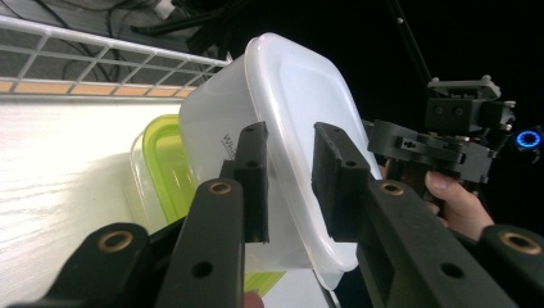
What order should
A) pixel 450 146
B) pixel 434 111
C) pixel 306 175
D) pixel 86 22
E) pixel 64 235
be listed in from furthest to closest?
1. pixel 86 22
2. pixel 434 111
3. pixel 450 146
4. pixel 64 235
5. pixel 306 175

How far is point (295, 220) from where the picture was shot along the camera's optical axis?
0.112 meters

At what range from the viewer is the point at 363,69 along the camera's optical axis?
3.599ft

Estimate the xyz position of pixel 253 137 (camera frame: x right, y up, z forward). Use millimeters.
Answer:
(-6, 6, 96)

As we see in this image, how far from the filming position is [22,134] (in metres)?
0.138

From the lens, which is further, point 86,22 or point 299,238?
point 86,22

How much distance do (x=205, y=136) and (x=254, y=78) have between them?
44 millimetres

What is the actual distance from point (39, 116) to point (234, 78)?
109mm

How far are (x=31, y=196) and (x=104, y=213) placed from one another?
0.034m

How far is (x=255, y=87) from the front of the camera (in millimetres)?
115

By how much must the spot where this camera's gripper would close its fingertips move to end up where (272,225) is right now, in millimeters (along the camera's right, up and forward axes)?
(-10, -28, 7)

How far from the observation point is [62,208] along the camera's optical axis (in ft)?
0.460

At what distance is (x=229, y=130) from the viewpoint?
0.135 m

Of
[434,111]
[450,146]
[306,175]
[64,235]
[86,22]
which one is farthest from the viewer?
[86,22]

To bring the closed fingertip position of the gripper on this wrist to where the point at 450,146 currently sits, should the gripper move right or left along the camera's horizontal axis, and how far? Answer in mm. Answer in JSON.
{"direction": "right", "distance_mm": 129}

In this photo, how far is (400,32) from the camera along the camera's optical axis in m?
0.999

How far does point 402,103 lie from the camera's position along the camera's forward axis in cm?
109.8

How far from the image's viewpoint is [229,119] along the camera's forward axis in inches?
5.22

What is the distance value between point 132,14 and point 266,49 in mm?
1415

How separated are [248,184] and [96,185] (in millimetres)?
121

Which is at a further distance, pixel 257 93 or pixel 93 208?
pixel 93 208

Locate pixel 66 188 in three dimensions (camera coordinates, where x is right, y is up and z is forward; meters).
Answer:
(-0.108, -0.018, 0.145)

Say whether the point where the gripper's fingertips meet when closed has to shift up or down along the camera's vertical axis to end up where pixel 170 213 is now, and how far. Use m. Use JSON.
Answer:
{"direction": "down", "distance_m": 0.027}

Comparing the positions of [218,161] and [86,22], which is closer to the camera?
[218,161]

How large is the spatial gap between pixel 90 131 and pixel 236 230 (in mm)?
150

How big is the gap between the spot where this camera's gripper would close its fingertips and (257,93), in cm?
3.2

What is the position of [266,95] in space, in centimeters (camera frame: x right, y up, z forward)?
(-0.2, 2.4, 11.3)
